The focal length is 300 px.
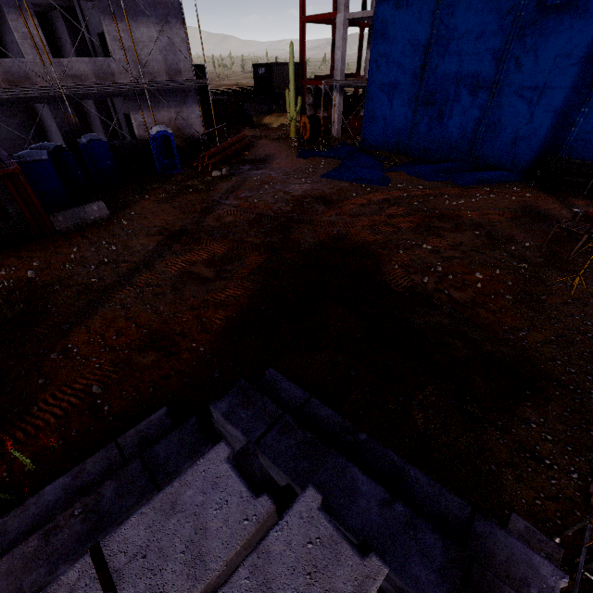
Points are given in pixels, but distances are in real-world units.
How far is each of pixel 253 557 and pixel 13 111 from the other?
29532mm

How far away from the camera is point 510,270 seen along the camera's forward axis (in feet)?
30.1

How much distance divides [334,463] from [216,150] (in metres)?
19.5

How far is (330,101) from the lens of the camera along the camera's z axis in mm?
28812

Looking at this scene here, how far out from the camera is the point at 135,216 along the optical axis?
12953 millimetres

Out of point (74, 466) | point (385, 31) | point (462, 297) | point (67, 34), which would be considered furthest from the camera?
point (67, 34)

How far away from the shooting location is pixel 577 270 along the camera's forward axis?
9.23 m

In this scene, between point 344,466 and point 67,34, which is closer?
point 344,466

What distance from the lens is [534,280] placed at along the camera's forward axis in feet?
28.8

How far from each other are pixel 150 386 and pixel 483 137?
20358 mm

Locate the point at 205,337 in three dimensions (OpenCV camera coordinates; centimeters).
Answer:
(-220, 100, 716)

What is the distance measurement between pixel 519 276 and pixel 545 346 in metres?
2.91

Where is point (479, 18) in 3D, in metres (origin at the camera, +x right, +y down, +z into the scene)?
(9.08, -13.81, 14.71)

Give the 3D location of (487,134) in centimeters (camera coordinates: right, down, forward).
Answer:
(1068, -902, 1655)

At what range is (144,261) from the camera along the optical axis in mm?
9945

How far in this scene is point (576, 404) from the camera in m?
5.67

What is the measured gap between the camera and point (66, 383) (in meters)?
6.11

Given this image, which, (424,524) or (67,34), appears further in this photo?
(67,34)

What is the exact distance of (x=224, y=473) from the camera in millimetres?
1979

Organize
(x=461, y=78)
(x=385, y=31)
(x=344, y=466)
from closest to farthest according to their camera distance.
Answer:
(x=344, y=466)
(x=461, y=78)
(x=385, y=31)

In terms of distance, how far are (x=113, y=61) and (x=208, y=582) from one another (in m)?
22.8

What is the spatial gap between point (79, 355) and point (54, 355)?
1.76 feet

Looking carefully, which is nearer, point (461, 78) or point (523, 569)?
point (523, 569)
